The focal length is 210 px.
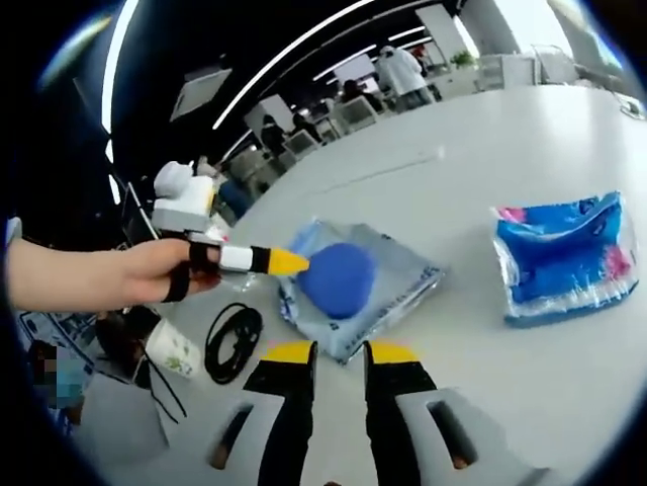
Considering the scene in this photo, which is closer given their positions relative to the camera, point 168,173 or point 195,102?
point 168,173

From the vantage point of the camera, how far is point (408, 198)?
0.864 feet

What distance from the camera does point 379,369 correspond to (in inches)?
3.08

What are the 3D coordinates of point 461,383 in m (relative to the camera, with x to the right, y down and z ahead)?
(0.075, 0.080, 0.091)

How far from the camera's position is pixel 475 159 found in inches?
9.57

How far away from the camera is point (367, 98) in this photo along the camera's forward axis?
2123 mm

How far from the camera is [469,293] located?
0.432ft

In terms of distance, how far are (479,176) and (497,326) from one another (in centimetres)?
19.5

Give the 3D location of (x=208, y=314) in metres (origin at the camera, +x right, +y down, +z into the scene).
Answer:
(-0.240, 0.127, 0.340)

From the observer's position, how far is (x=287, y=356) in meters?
0.086

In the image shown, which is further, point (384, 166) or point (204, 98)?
point (204, 98)

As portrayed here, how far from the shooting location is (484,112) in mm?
354

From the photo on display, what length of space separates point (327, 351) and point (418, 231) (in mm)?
147

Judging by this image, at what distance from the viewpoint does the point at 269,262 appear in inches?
7.87

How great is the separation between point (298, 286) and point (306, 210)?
23.3 cm

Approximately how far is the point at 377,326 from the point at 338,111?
8.739 ft

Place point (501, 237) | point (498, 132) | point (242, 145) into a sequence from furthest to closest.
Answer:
point (242, 145) → point (498, 132) → point (501, 237)

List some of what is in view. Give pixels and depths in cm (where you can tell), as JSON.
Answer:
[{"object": "coiled black cable", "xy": [230, 339]}, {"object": "paper cup", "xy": [172, 349], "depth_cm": 19.7}, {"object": "blue tissue pack", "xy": [566, 258]}, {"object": "packet", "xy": [404, 289], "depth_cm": 15.8}]
